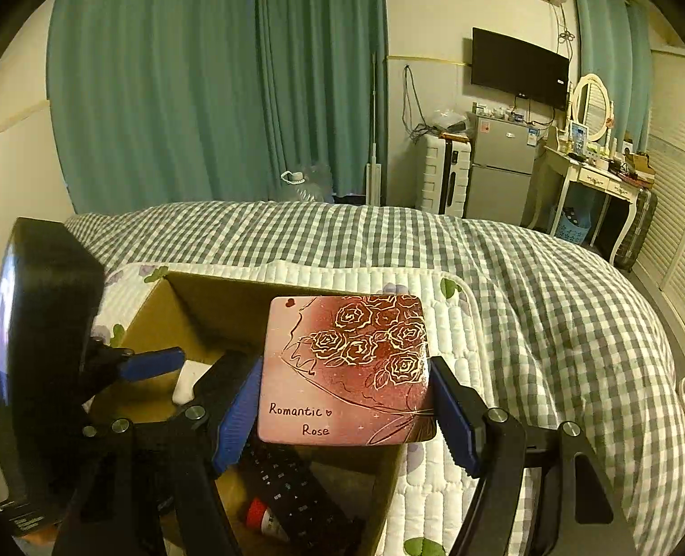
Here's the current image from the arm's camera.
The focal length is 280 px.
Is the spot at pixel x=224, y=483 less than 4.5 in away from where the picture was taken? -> No
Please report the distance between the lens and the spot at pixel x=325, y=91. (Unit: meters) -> 1.670 m.
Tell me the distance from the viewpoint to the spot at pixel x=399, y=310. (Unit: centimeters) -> Close to 11.8 cm.
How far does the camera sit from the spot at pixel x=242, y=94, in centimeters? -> 148.3 cm from the camera.
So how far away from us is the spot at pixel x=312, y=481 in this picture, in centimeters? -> Around 15.8 cm.
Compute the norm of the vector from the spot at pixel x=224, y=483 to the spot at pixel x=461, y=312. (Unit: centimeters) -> Looks like 29.1 cm.
